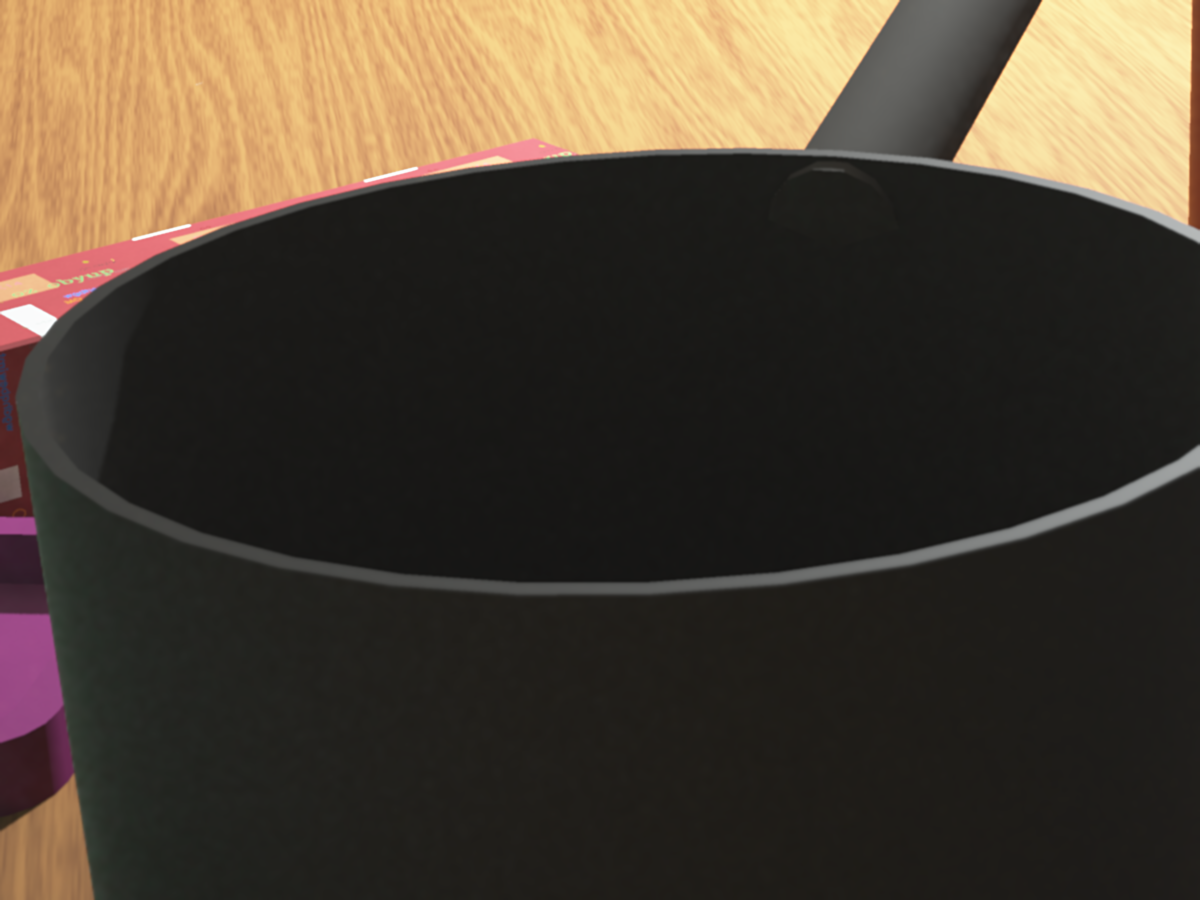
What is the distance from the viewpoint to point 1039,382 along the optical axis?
502 millimetres

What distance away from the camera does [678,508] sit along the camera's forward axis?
0.54 meters

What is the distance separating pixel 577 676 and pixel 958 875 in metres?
0.05

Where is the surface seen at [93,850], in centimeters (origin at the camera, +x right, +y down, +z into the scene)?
(-6.8, 5.3, 43.6)

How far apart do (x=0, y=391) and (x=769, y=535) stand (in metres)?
0.17

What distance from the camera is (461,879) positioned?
38.0 cm

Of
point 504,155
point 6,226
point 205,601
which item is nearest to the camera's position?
point 205,601

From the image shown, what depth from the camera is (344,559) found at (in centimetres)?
52.0

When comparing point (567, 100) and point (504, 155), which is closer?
point (504, 155)

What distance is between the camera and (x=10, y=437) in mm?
628

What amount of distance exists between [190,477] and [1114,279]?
0.14 meters

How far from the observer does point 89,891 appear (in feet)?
1.64

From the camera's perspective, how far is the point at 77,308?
0.46m

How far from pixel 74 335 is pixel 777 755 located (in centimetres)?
13.6

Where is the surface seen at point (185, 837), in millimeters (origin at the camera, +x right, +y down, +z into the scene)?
(-51, 48, 403)

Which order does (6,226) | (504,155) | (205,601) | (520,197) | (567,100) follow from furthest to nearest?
(567,100) → (6,226) → (504,155) → (520,197) → (205,601)

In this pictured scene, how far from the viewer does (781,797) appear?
372 millimetres

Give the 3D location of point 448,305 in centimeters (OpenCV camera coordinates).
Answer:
(-2.4, -2.3, 51.7)

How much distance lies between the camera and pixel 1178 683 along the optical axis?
0.40 metres

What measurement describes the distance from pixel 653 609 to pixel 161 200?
1.602ft

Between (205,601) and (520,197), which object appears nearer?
(205,601)
